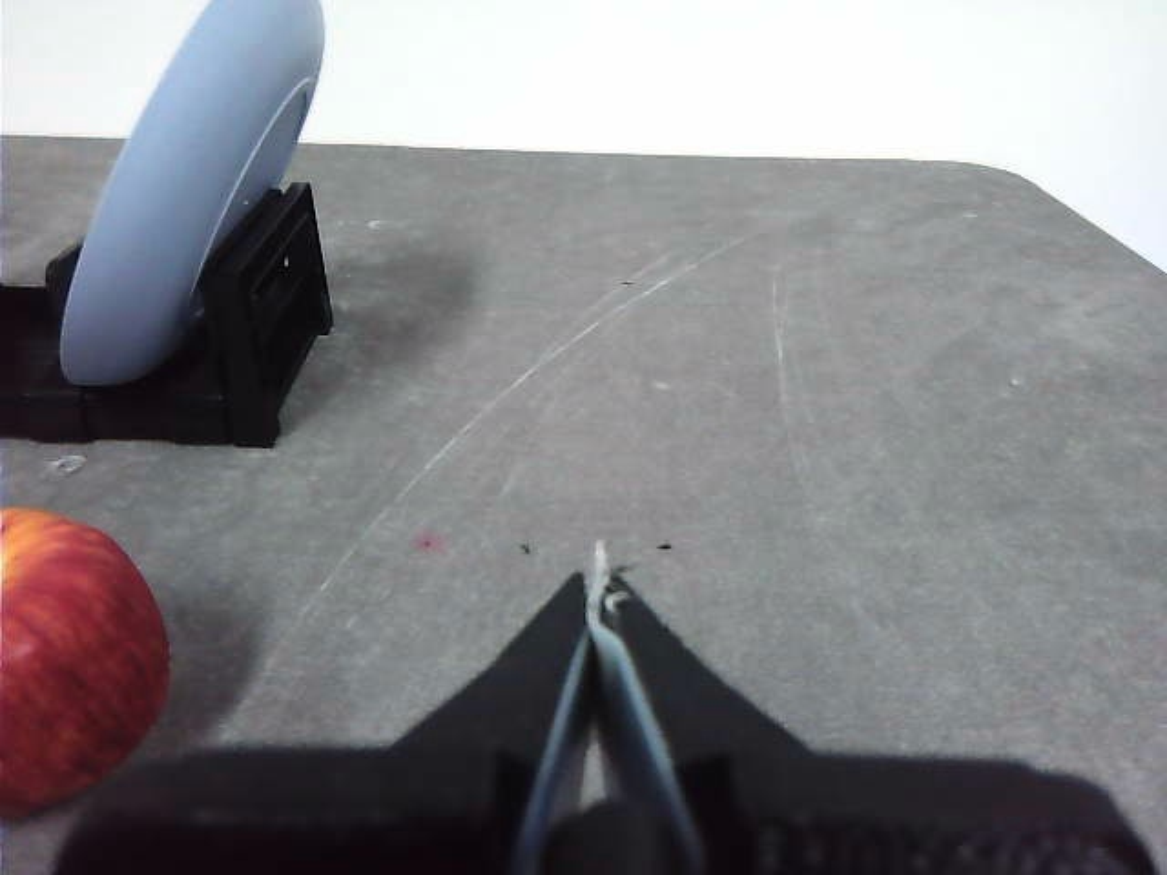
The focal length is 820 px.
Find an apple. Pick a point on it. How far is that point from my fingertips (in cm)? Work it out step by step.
Where the fingertips would meet: pixel (597, 593), depth ~ 13.4 cm
Apple: pixel (82, 633), depth ~ 19.5 cm
Forward = object depth - fingertip depth = 19.5 - 13.4 = 6.1 cm
Right of the fingertips ~ -12.1 cm
Down from the fingertips ~ 2.1 cm
Total distance = sqrt(forward**2 + right**2 + down**2) = sqrt(6.1**2 + (-12.1)**2 + 2.1**2) = 13.7 cm
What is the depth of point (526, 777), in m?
0.07
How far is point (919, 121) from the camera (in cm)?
72.5
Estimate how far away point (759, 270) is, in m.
0.53
